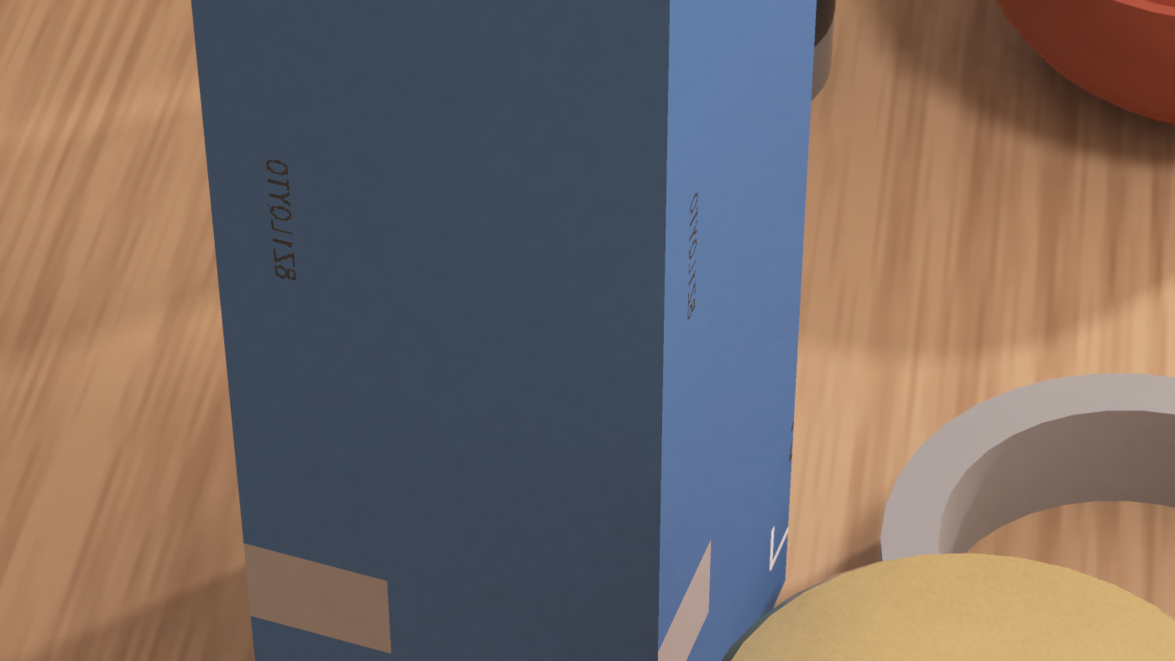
Q1. Work out how far the surface at 644,130 is from the camera's viewpoint. In centimeters, please.
A1. 48.3

Q2. How far into the scene is the surface at 451,419, counting from the camera in centimeters?
A2. 53.5

Q3. Report the depth value at the surface at 433,435. In centimeters, please.
A3. 53.9

Q4. Camera distance of the surface at 707,149 in centimeters?
A4. 50.7

Q5. Please compute the straight-line distance between the surface at 624,533 and the surface at 644,130. In centimeters, please.
A5. 8.1

Q6. What distance separates the surface at 624,533 from the camera in centimeters?
A6. 53.8

